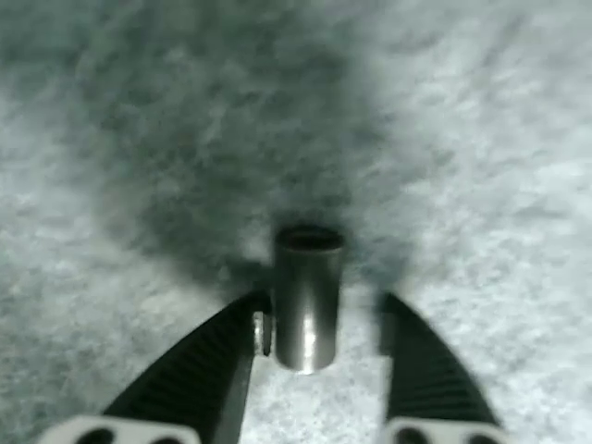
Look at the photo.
the short dark metal cylindrical sleeve breadth (millimeters): 18
depth reading for the short dark metal cylindrical sleeve (millimeters): 103
the short dark metal cylindrical sleeve actual length (millimeters): 39
